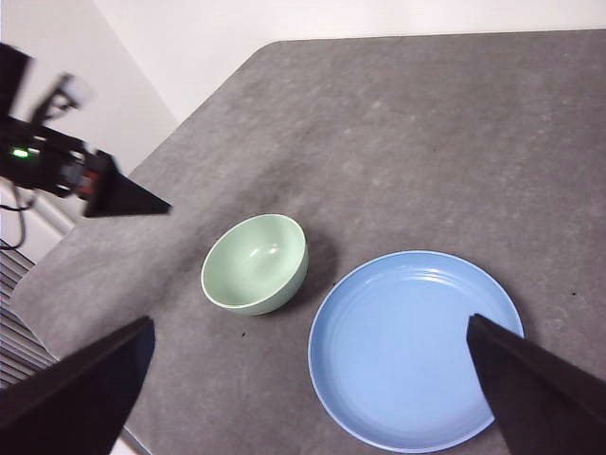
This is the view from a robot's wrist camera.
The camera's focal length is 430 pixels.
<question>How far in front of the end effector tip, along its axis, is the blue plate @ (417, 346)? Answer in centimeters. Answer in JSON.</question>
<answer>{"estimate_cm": 24.0}</answer>
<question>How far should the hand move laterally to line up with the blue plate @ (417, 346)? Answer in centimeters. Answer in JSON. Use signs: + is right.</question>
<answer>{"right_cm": 10.3}</answer>
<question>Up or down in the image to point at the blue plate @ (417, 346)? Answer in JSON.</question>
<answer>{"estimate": "down"}</answer>
